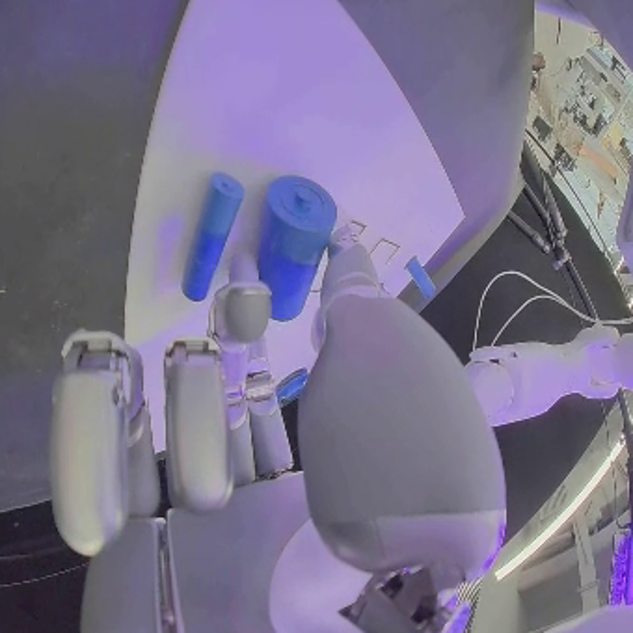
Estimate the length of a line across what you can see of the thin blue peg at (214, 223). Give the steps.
Real size ≈ 5.1 cm
Opposite edges: (189, 299), (230, 177)
Size in pixels = sqrt((230 - 189)^2 + (299 - 177)^2) = 129 px
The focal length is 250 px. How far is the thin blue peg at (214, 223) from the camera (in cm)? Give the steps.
Depth = focal length * real size / size in pixels = 250 * 5.1 / 129 = 9.9 cm
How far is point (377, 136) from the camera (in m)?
0.122
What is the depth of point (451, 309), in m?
0.683
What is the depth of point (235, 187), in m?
0.090
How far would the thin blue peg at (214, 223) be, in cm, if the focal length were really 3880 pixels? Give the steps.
Depth = focal length * real size / size in pixels = 3880 * 5.1 / 129 = 153.4 cm
